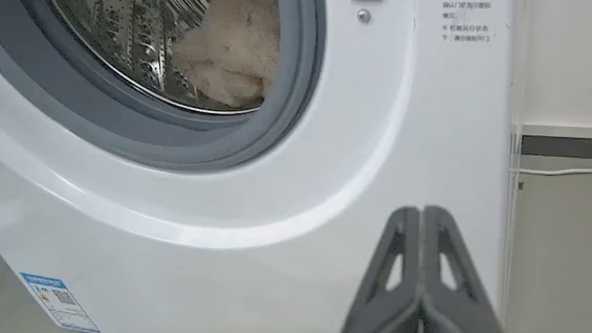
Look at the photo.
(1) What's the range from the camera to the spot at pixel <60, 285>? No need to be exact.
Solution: 701 millimetres
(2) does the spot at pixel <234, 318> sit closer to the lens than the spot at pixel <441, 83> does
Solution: No
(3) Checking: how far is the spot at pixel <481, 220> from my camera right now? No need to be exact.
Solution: 381 millimetres
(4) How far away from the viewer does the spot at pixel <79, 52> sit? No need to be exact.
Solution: 578 millimetres
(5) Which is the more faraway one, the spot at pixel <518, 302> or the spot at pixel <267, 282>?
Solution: The spot at pixel <518, 302>
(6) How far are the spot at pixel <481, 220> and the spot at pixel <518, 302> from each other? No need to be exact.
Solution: 355 millimetres
